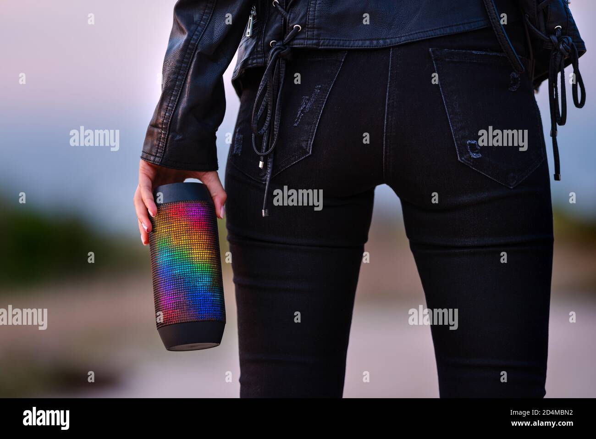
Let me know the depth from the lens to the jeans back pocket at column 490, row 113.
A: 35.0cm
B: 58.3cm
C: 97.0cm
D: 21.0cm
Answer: C
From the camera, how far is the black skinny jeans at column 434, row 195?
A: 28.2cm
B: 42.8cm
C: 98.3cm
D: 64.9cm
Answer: C
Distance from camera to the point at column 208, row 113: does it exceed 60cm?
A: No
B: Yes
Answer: B
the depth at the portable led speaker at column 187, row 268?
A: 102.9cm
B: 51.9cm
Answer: A
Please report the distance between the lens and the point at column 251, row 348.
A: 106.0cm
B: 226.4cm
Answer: A
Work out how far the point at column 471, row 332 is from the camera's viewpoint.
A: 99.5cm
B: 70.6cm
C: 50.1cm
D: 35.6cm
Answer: A
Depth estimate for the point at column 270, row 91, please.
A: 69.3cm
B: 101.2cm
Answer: B
